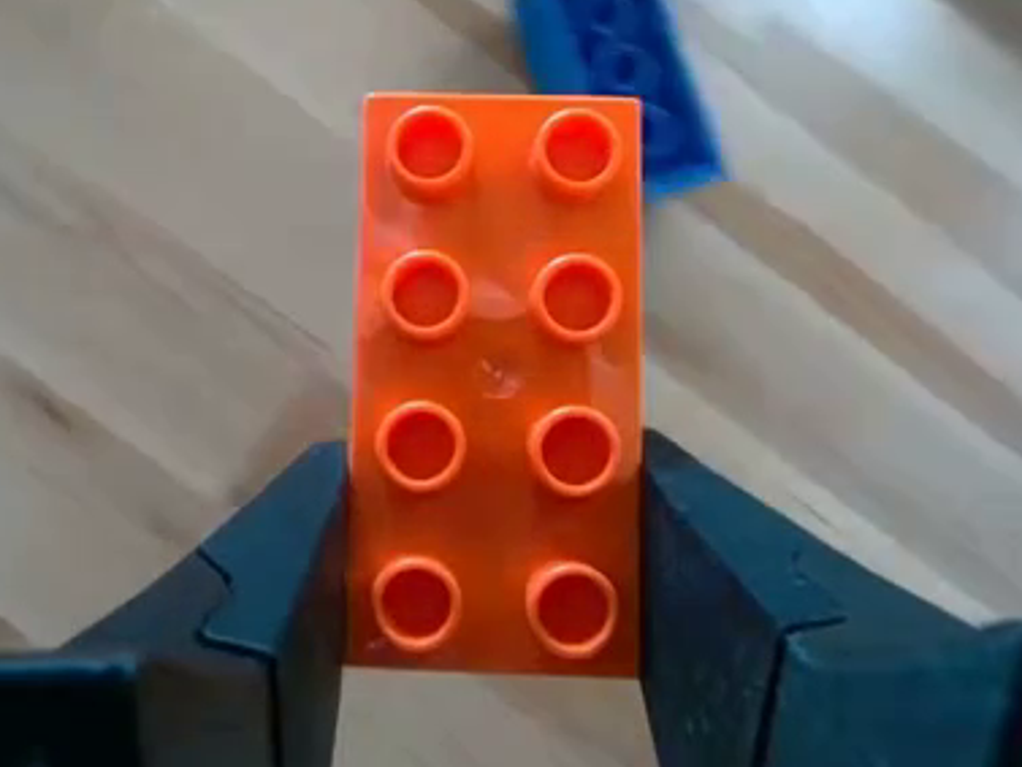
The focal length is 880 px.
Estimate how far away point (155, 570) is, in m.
0.20
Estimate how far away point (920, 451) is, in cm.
24.3
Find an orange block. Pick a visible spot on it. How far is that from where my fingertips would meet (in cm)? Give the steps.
Where the fingertips would meet: pixel (475, 475), depth ≈ 10.9 cm
Orange block: pixel (492, 581), depth ≈ 8.8 cm
Ahead = object depth − fingertip depth = 8.8 − 10.9 = -2.1 cm
Right of the fingertips ≈ 0.0 cm
Down from the fingertips ≈ 0.7 cm
Distance = √(ahead² + right² + down²) = √((-2.1)² + 0.0² + 0.7²) = 2.2 cm
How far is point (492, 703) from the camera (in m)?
0.21
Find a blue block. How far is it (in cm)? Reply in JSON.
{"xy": [600, 42], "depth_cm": 22.3}
